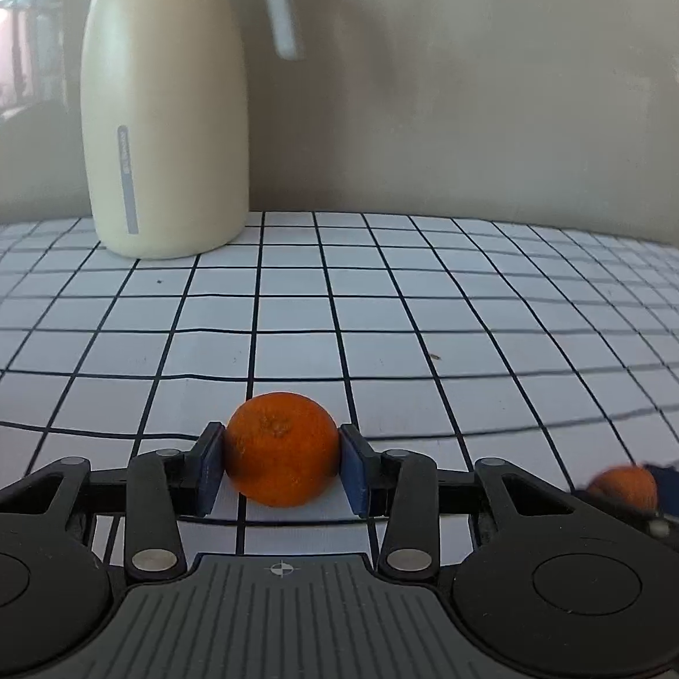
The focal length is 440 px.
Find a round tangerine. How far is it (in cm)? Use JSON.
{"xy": [281, 449], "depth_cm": 12.7}
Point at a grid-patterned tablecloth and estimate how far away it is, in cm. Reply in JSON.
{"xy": [340, 311], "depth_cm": 26.3}
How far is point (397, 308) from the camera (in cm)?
26.7
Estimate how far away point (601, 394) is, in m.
0.197
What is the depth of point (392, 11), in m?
0.321
